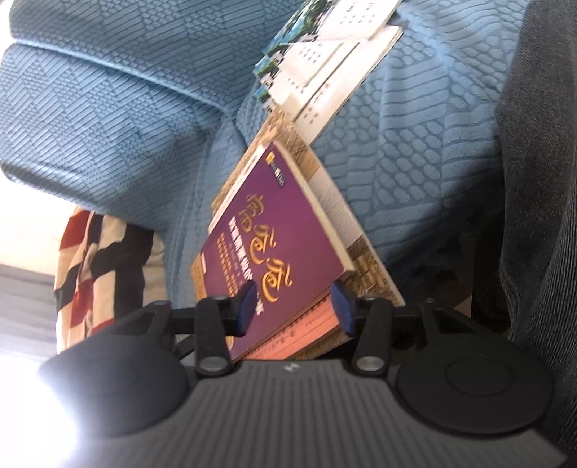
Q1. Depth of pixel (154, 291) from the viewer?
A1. 52.2 centimetres

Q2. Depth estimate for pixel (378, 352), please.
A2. 6.1 centimetres

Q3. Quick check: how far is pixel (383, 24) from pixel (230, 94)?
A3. 26.6 centimetres

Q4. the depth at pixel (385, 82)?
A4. 18.9 centimetres

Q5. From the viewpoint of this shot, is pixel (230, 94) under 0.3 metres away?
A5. nope

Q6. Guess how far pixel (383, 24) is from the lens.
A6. 19.1 centimetres

